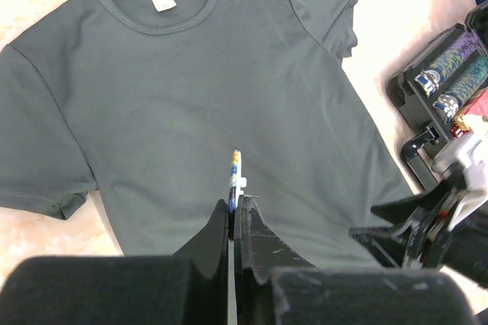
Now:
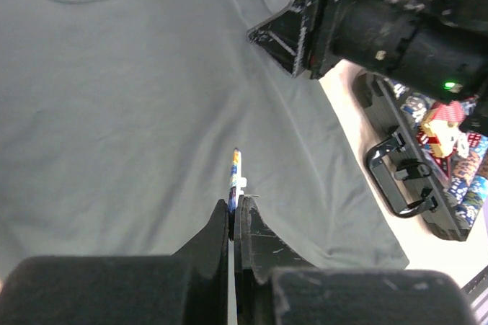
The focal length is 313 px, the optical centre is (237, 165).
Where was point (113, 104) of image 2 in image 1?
[184, 105]
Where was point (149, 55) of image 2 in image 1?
[210, 70]
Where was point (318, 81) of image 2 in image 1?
[353, 87]
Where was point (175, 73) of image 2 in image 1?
[229, 83]
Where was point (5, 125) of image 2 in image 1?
[113, 119]
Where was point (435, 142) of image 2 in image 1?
[470, 135]
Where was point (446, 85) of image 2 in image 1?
moved
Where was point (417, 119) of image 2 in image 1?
[449, 113]
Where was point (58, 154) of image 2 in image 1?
[146, 141]
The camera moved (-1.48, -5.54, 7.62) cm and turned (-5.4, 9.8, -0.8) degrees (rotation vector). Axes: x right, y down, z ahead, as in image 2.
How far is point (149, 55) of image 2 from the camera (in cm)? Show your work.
Match in image 1: (210, 70)
Lens distortion: small
With the camera's turn undone = (210, 70) rotated by (5.4, -9.8, 0.8) degrees = (154, 32)
Shift in y = 32 - 55 = -23 px
Pixels from centre = 32 - 165 = -133 px
Depth = (focal length * move down - pixels from centre * move ahead) / shift = (313 * (-5.54) - (-133) * 7.62) / (-23) = (-1734.02 - (-1013.46)) / (-23) = -720.56 / (-23) = 31.3 cm
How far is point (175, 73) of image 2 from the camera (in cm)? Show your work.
Match in image 1: (229, 83)
Lens distortion: small
With the camera's turn undone = (229, 83) rotated by (5.4, -9.8, 0.8) degrees = (175, 48)
Shift in y = 48 - 73 = -25 px
Pixels from centre = 48 - 165 = -117 px
Depth = (focal length * move down - pixels from centre * move ahead) / shift = (313 * (-5.54) - (-117) * 7.62) / (-25) = (-1734.02 - (-891.54)) / (-25) = -842.48 / (-25) = 33.7 cm
